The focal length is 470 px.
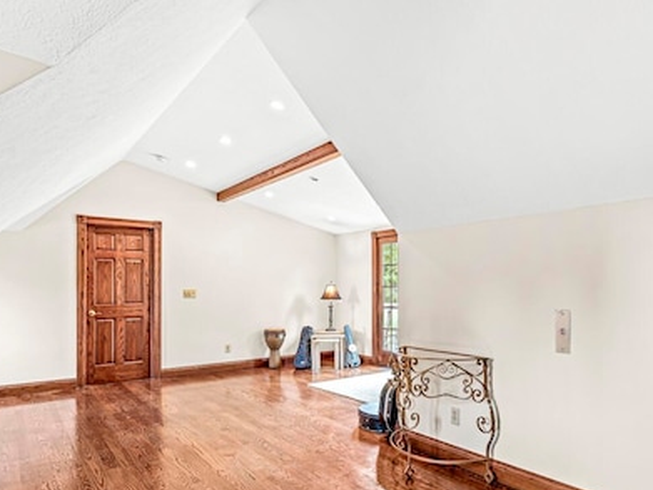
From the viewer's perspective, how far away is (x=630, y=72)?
171cm

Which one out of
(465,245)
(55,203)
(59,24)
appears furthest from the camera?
(55,203)

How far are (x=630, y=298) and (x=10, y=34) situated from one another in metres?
2.49

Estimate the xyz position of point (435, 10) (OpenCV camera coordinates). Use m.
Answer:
(0.47, -0.98, 2.05)

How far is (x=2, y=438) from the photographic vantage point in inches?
164

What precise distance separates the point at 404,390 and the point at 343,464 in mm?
654

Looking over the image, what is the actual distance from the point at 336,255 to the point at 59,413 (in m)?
4.63

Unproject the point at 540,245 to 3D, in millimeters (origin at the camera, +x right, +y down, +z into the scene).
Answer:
(1241, -1, 2590)

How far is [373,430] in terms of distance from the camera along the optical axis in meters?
3.79

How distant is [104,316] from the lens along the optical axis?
258 inches

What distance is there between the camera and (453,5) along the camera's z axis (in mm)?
1980

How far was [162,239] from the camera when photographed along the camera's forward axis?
695cm

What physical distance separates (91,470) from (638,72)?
3814mm

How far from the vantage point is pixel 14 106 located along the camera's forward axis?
1698 mm

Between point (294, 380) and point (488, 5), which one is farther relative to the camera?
point (294, 380)

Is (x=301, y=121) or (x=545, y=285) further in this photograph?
(x=301, y=121)

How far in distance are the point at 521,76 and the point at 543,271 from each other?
1.11m

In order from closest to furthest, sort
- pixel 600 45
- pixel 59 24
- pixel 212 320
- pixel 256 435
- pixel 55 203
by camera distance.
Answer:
pixel 59 24, pixel 600 45, pixel 256 435, pixel 55 203, pixel 212 320

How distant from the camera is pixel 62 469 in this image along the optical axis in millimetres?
3355

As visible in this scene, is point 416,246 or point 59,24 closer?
point 59,24

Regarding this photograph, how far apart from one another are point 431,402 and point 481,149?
1.84 m

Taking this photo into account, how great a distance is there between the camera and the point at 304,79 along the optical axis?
2.94 meters

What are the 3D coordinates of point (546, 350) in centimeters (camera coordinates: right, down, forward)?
(126, 60, 250)
